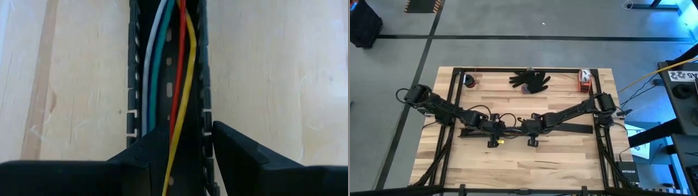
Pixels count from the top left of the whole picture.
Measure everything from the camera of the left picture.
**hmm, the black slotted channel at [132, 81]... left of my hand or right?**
left

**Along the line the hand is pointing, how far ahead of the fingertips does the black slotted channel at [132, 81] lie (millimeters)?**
34 millimeters

